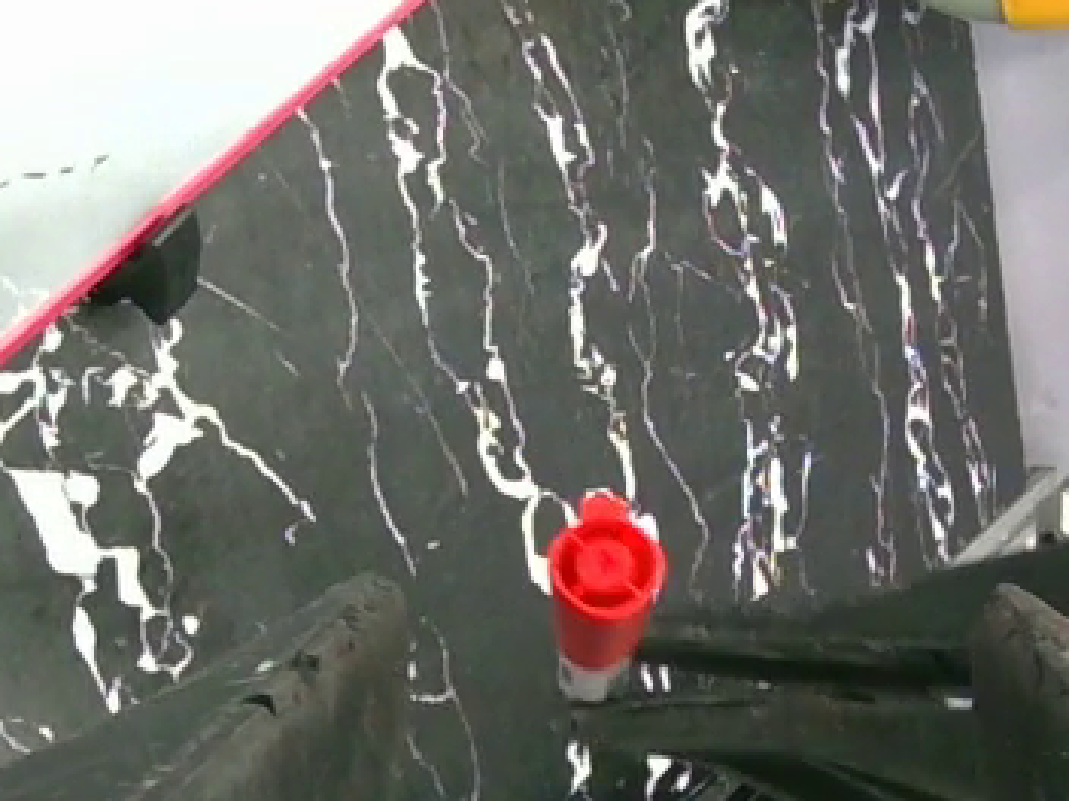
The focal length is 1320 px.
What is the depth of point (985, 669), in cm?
15.3
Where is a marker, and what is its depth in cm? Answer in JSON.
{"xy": [608, 562], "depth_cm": 15.5}
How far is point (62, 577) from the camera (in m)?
0.29
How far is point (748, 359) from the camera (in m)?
0.51
